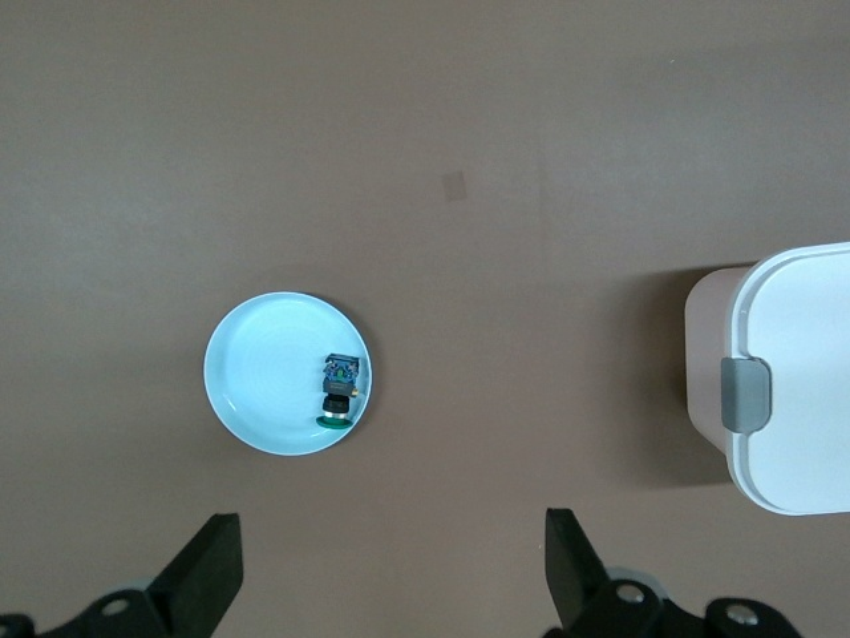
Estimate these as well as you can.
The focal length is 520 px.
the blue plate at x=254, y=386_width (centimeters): 18.6
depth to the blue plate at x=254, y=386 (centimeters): 58.5
